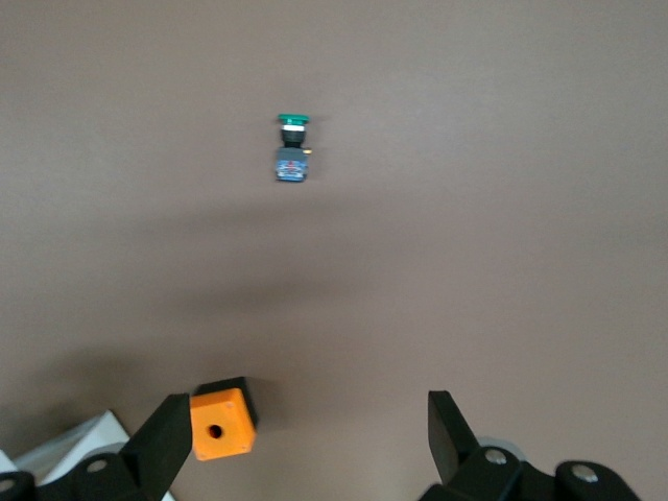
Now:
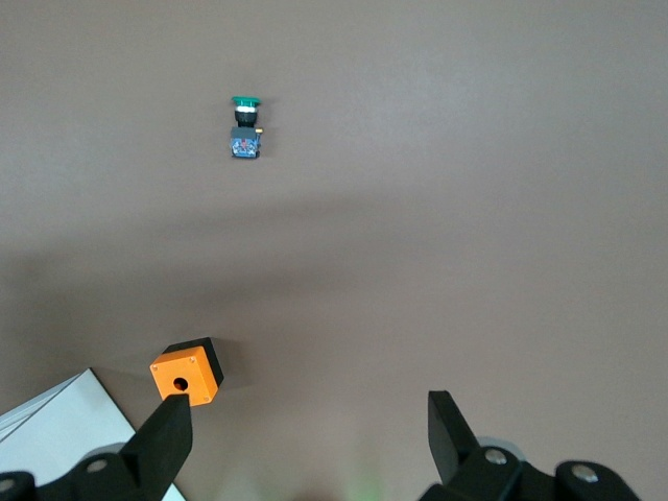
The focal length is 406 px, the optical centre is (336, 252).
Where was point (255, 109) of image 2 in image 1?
[303, 127]
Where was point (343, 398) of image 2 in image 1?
[390, 441]
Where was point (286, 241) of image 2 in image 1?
[333, 272]
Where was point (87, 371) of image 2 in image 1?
[108, 414]
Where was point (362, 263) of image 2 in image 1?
[416, 296]
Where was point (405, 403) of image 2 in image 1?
hidden
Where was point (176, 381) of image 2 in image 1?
[211, 428]
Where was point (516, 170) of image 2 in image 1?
[589, 196]
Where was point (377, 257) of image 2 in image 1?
[433, 289]
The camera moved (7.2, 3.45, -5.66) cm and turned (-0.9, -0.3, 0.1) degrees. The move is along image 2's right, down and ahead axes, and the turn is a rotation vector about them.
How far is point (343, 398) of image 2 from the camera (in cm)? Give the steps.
Match in image 1: (390, 441)
Lens distortion: small
With the camera's turn undone = (390, 441) rotated by (0.9, 0.3, -0.1) degrees = (392, 433)
Shift in x = 392 − 343 = 49 px
Pixels from centre = 392 − 336 = 56 px
Depth = (focal length × move right − pixels from centre × move ahead) ÷ shift = (406 × 7.2 − 56 × (-5.66)) ÷ 49 = (2923.2 − (-316.96)) ÷ 49 = 3240.16 ÷ 49 = 66.1 cm
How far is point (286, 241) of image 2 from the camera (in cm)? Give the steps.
Match in image 1: (333, 272)
Lens distortion: small
With the camera's turn undone = (333, 272) rotated by (0.9, 0.3, -0.1) degrees = (335, 266)
Shift in x = 335 − 286 = 49 px
Pixels from centre = 335 − 336 = -1 px
Depth = (focal length × move right − pixels from centre × move ahead) ÷ shift = (406 × 7.2 − (-1) × (-5.66)) ÷ 49 = (2923.2 − 5.66) ÷ 49 = 2917.54 ÷ 49 = 59.5 cm
